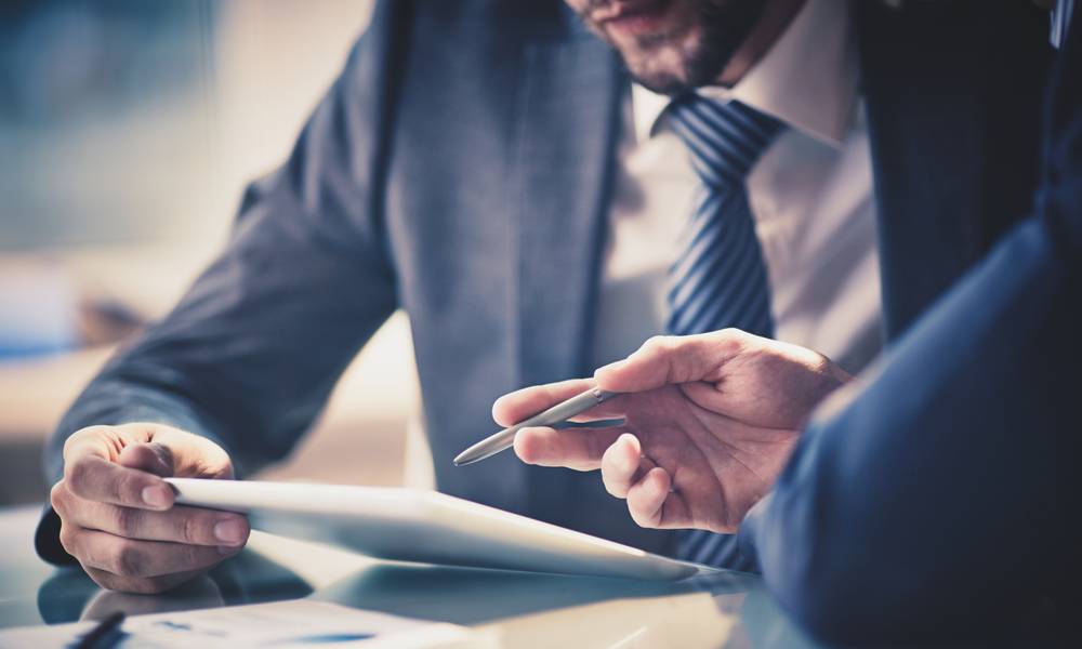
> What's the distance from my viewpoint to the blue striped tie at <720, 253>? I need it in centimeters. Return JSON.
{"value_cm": 78.6}
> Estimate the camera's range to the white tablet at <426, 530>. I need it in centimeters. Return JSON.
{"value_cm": 54.4}
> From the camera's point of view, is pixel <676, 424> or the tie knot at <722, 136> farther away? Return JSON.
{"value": "tie knot at <722, 136>"}
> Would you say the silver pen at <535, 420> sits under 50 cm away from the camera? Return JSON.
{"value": false}
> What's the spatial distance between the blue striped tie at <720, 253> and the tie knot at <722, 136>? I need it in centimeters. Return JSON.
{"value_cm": 7.3}
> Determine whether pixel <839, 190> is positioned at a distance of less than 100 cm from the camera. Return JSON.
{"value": true}
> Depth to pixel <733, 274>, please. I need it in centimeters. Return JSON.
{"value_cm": 78.4}
